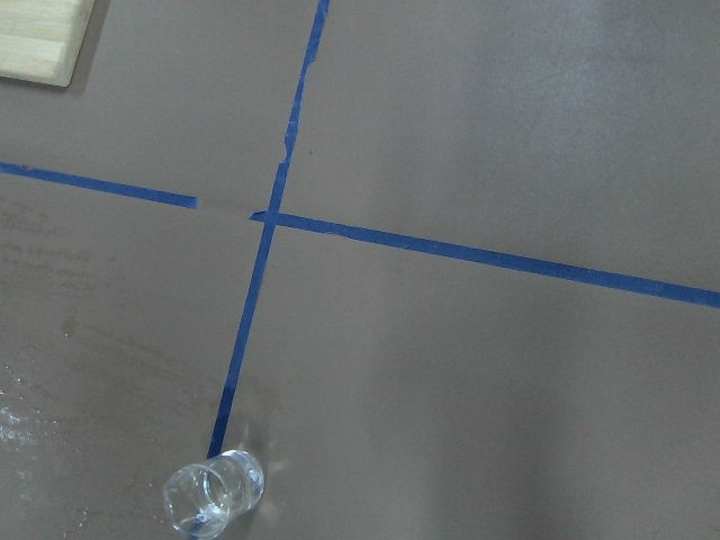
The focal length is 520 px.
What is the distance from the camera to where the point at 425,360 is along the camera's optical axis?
374 mm

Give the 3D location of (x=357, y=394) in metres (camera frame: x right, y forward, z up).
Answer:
(-0.003, 0.384, -0.093)

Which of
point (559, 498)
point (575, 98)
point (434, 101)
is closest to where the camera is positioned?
point (559, 498)

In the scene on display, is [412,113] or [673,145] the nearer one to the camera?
[673,145]

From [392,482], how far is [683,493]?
7.31 inches

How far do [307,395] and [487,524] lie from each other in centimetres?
15.4

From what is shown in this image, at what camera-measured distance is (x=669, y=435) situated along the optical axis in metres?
0.329

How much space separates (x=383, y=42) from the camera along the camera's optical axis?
0.411m

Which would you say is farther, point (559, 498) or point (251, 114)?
point (251, 114)

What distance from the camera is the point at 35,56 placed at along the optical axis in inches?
18.99

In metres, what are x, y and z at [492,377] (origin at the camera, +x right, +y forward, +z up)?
(0.091, 0.360, -0.076)

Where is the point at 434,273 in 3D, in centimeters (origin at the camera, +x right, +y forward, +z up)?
(5.4, 37.9, -0.4)

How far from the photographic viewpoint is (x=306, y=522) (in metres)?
0.384

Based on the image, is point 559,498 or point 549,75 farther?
point 549,75

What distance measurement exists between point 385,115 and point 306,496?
295mm

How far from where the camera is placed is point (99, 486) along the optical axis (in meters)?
0.433

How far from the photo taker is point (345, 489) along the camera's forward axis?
37.9 centimetres

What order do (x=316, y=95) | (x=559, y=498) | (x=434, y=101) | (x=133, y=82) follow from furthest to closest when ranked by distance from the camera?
(x=133, y=82) → (x=316, y=95) → (x=434, y=101) → (x=559, y=498)

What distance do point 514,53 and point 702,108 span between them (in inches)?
5.15

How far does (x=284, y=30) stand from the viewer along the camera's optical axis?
1.428 ft

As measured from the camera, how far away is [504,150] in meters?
0.376

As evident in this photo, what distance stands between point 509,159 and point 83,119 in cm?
38.3

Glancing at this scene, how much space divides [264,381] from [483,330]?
171 mm
